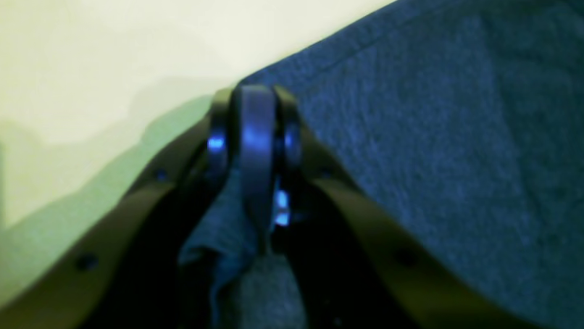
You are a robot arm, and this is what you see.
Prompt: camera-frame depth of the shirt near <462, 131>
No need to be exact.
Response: About 8 inches

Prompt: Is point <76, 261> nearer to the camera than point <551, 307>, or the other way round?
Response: Point <76, 261>

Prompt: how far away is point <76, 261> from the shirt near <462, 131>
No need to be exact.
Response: About 7 inches

